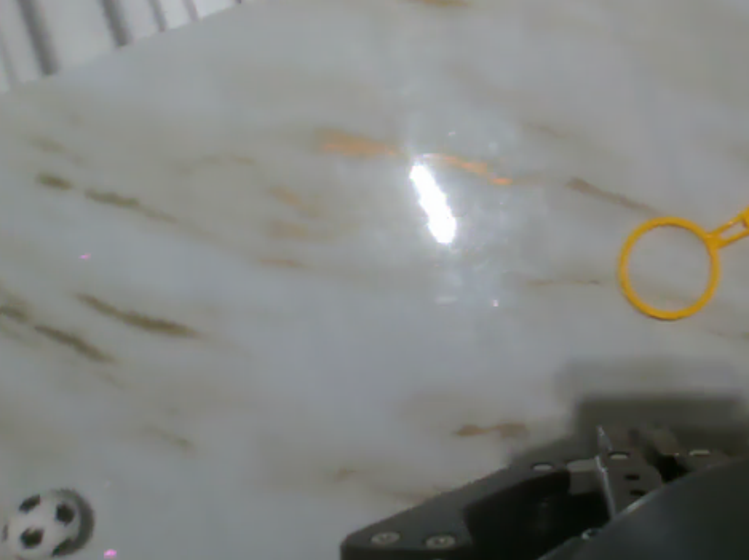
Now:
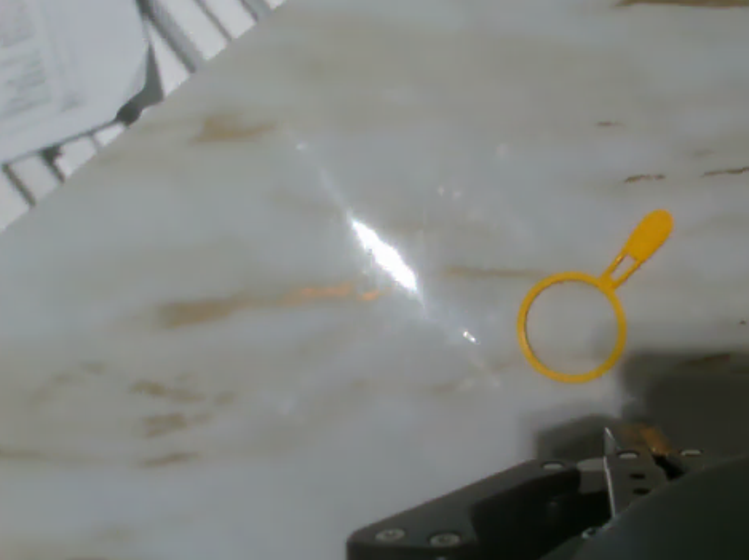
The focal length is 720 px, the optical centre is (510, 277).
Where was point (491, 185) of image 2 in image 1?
[639, 119]
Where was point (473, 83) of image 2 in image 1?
[653, 22]
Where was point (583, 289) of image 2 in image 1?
[690, 239]
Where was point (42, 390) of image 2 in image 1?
[187, 168]
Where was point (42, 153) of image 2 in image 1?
out of view
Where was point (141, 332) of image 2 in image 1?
[290, 147]
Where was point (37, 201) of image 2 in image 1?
[234, 0]
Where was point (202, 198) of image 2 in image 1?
[380, 46]
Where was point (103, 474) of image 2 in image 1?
[217, 260]
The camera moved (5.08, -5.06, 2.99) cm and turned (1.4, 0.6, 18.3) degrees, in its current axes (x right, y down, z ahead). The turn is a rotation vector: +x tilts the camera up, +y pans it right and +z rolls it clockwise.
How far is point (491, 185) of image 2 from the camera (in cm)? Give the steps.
Same point in image 1: (639, 119)
Lens distortion: small
With the camera's turn undone = (639, 119) rotated by (-1.4, -0.6, -18.3) degrees = (578, 106)
Disparity in x = 578 − 491 = 87 px
Pixels from centre = 578 − 510 = 68 px
Depth = (focal length × move right − pixels from centre × move ahead) / disparity = (720 × 5.08 − 68 × 2.99) / 87 = (3657.6 − 203.32) / 87 = 3454.28 / 87 = 39.7 cm
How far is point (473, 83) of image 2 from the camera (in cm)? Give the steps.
Same point in image 1: (653, 22)
Lens distortion: small
With the camera's turn undone = (653, 22) rotated by (-1.4, -0.6, -18.3) degrees = (561, 11)
Disparity in x = 561 − 473 = 88 px
Pixels from centre = 561 − 510 = 51 px
Depth = (focal length × move right − pixels from centre × move ahead) / disparity = (720 × 5.08 − 51 × 2.99) / 88 = (3657.6 − 152.49) / 88 = 3505.11 / 88 = 39.8 cm
